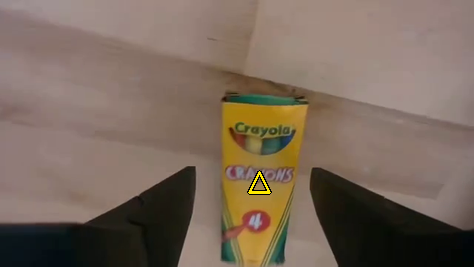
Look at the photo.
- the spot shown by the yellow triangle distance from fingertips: 0.7 centimeters.
